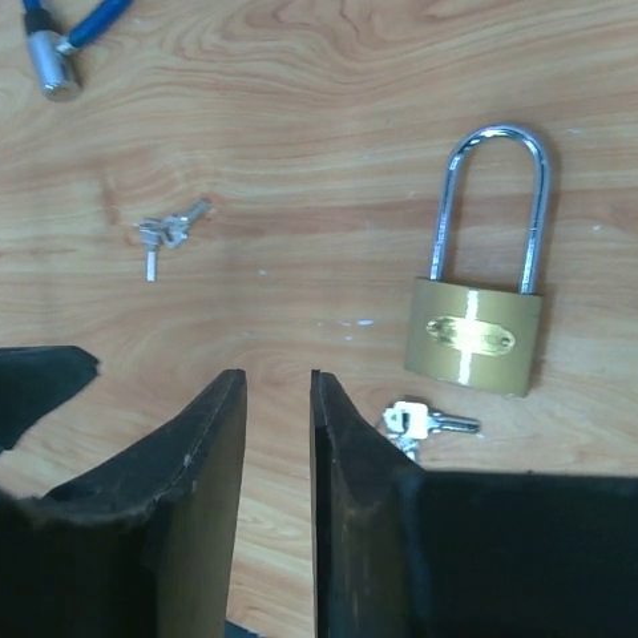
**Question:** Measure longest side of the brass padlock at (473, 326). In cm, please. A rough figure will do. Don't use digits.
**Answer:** eleven centimetres

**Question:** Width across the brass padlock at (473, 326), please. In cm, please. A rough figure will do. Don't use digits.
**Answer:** four centimetres

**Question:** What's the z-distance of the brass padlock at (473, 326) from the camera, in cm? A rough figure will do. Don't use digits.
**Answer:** twenty-five centimetres

